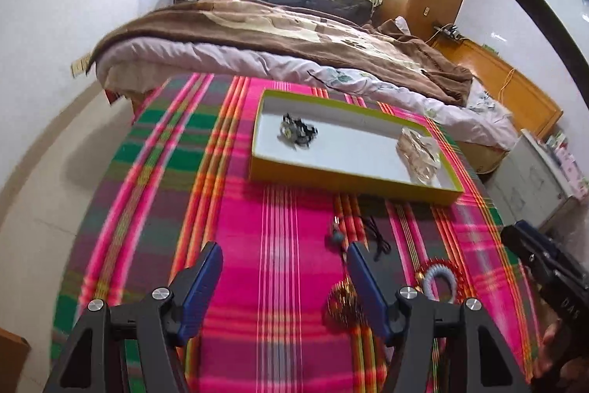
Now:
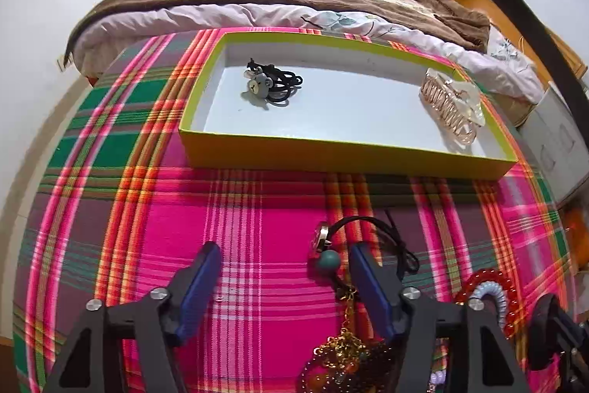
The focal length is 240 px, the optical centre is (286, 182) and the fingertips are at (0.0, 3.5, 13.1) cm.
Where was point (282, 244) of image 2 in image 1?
[310, 231]
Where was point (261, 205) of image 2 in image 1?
[296, 207]
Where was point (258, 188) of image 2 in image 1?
[293, 196]
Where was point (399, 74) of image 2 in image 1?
[383, 130]
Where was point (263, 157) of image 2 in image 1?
[300, 178]
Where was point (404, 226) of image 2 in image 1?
[381, 227]
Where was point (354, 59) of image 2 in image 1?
[352, 118]
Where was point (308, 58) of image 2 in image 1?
[320, 115]
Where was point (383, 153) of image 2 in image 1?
[371, 182]
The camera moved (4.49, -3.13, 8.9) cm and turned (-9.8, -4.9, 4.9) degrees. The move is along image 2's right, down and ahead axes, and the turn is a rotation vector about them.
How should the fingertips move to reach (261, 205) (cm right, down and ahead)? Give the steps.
Same point in image 1: (296, 207)
Lens distortion: small
Without the rotation = (296, 207) rotated by (9.8, 4.9, -4.9) degrees = (317, 164)
Parallax in x = 317 − 261 = 56 px
Pixels from centre = 317 − 286 = 31 px
Depth = (focal length × move right − pixels from centre × move ahead) / parallax = (240 × 4.49 − 31 × 8.9) / 56 = (1077.6 − 275.9) / 56 = 801.7 / 56 = 14.3 cm
Right of the camera = (x − centre x) × depth / focal length = (261 − 286) × 14.3 / 240 = -1.5 cm
Down from the camera = (y − centre y) × depth / focal length = (205 − 182) × 14.3 / 240 = 1.4 cm
Offset = (right, down, depth) − fingertips = (-1.5, 1.4, 14.3) − (0.0, 3.5, 13.1) = (-1.5, -2.1, 1.2) cm
Between the fingers? no
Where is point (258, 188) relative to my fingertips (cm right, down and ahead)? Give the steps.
Same point in image 1: (293, 196)
Lens distortion: small
Without the rotation = (293, 196) rotated by (9.8, 4.9, -4.9) degrees = (313, 153)
Parallax in x = 313 − 258 = 55 px
Pixels from centre = 313 − 286 = 27 px
Depth = (focal length × move right − pixels from centre × move ahead) / parallax = (240 × 4.49 − 27 × 8.9) / 55 = (1077.6 − 240.3) / 55 = 837.3 / 55 = 15.2 cm
Right of the camera = (x − centre x) × depth / focal length = (258 − 286) × 15.2 / 240 = -1.8 cm
Down from the camera = (y − centre y) × depth / focal length = (188 − 182) × 15.2 / 240 = 0.4 cm
Offset = (right, down, depth) − fingertips = (-1.8, 0.4, 15.2) − (0.0, 3.5, 13.1) = (-1.8, -3.1, 2.1) cm
Between the fingers? no
